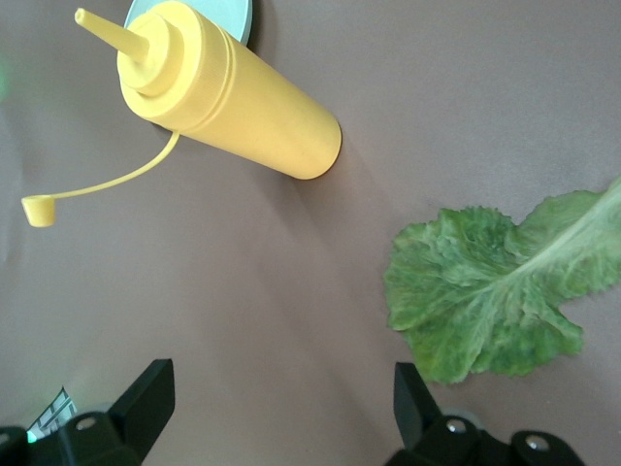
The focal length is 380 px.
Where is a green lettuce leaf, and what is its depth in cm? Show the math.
Location: (477, 283)
Edge pixels: (497, 211), (525, 373)
Apparent size = sqrt((525 - 497)^2 + (373 - 211)^2) = 164 px
Real size: about 10.7 cm
Depth = focal length * real size / apparent size = 380 * 10.7 / 164 = 24.8 cm
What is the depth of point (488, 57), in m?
0.27
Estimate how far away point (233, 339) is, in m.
0.36
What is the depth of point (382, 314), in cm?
29.1
